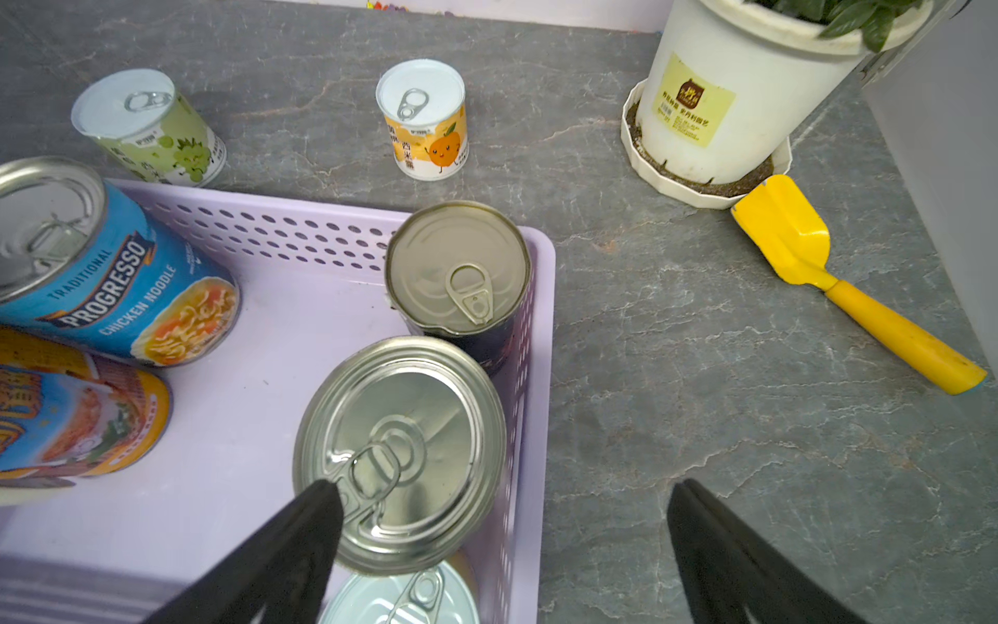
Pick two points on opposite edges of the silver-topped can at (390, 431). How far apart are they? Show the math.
True span ~ 8.5 cm
Edges: (346, 359), (459, 546)
Apparent span = sqrt((459 - 346)**2 + (546 - 359)**2) = 218 px
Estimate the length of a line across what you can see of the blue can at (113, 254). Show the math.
True span ~ 8.5 cm
Edges: (87, 347), (130, 199)
Apparent span = sqrt((130 - 87)**2 + (347 - 199)**2) = 154 px
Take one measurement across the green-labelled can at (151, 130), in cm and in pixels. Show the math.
True span ~ 7.3 cm
Edges: (124, 166), (180, 94)
Apparent span = sqrt((180 - 124)**2 + (166 - 94)**2) = 91 px
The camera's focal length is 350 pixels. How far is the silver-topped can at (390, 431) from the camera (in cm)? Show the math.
Depth = focal length * true span / apparent span = 350 * 8.5 / 218 = 13.6 cm
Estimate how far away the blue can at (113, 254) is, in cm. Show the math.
Depth = focal length * true span / apparent span = 350 * 8.5 / 154 = 19.3 cm
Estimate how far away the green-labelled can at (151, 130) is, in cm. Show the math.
Depth = focal length * true span / apparent span = 350 * 7.3 / 91 = 28.1 cm
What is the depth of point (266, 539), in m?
0.072
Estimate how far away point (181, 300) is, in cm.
23.1
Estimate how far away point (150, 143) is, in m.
0.284
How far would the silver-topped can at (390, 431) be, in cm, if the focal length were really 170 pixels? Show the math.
Depth = focal length * true span / apparent span = 170 * 8.5 / 218 = 6.6 cm
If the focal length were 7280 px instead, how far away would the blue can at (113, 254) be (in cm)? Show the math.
Depth = focal length * true span / apparent span = 7280 * 8.5 / 154 = 401.8 cm
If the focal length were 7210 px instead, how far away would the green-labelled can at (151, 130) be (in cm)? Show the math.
Depth = focal length * true span / apparent span = 7210 * 7.3 / 91 = 578.4 cm
